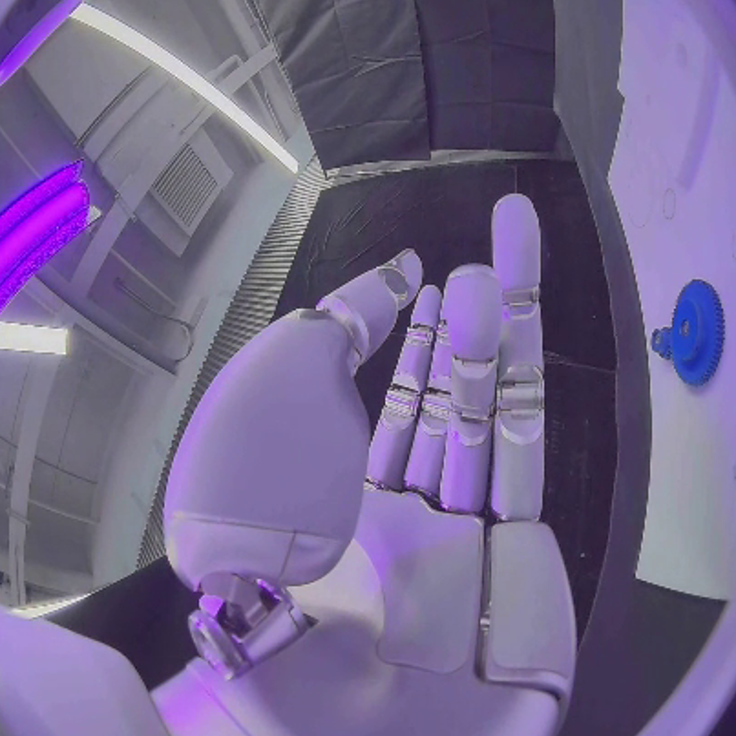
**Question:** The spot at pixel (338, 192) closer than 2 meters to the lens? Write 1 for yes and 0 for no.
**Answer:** 1

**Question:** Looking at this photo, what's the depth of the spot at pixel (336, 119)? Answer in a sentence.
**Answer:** The range from the camera to the spot at pixel (336, 119) is 1.026 meters.

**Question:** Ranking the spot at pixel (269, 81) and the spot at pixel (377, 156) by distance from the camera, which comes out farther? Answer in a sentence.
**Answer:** Measured from the camera, the farther of the spot at pixel (269, 81) and the spot at pixel (377, 156) is the spot at pixel (269, 81).

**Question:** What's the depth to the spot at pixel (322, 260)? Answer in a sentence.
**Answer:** The z-distance from the camera to the spot at pixel (322, 260) is 1.082 meters.

